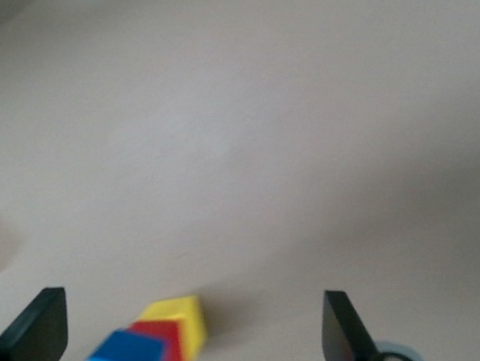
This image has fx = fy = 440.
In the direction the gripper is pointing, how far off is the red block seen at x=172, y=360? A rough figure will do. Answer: Roughly 19cm
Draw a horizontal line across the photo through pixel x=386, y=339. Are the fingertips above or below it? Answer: Above
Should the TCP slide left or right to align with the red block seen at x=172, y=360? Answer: Left
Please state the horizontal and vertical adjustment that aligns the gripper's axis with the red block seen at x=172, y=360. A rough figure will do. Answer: Left: 3cm / down: 15cm
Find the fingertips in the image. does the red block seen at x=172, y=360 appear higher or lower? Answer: Lower
